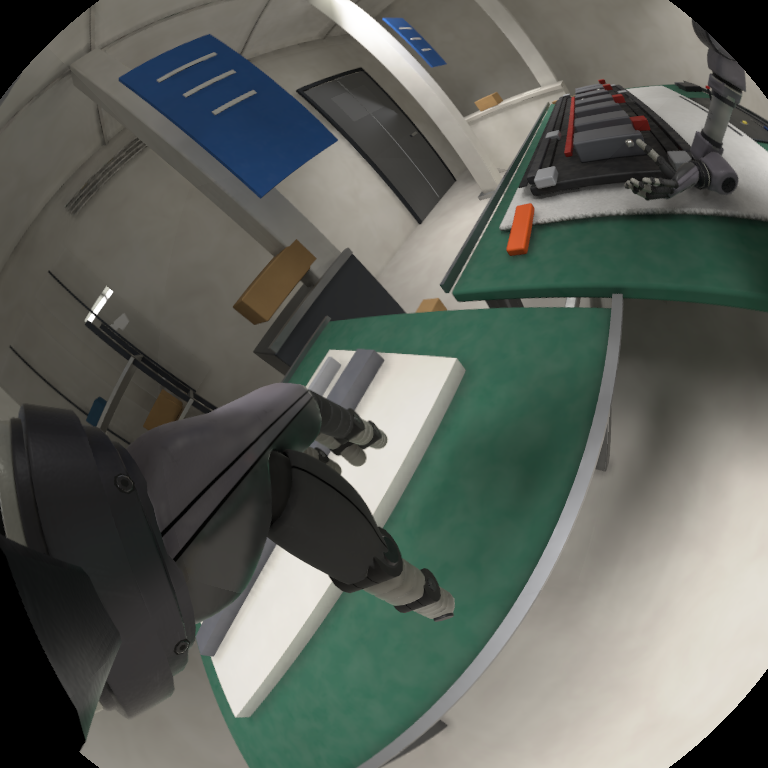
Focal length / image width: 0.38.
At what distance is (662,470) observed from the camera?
66.1 centimetres

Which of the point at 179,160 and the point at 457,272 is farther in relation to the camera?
the point at 179,160

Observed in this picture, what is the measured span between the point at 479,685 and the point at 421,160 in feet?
17.20

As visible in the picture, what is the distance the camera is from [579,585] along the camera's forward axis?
660 millimetres

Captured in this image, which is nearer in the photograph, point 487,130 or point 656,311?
point 656,311

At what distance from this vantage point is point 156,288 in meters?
1.83

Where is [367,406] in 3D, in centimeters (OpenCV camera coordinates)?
(-3.6, 4.8, 61.8)

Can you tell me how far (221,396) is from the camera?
235.1 centimetres

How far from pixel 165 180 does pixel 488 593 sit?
130.08 inches

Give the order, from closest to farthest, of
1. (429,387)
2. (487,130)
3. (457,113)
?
(429,387) → (457,113) → (487,130)

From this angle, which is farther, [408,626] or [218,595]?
[408,626]

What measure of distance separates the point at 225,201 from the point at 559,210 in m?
1.49

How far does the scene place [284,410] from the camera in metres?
0.09

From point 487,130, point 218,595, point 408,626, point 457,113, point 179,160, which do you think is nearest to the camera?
point 218,595

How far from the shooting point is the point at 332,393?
663 millimetres

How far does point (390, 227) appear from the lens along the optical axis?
3.27 metres

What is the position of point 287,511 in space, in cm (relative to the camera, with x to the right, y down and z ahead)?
(-2.5, 3.3, 6.7)

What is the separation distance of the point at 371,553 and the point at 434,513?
0.38 meters

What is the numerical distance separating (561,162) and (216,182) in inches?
58.15

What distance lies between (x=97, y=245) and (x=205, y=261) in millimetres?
1109

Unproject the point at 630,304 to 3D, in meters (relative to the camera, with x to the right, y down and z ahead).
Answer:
(1.264, -0.408, 1.057)

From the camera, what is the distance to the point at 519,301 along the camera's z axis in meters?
0.69

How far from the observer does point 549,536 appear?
0.29m
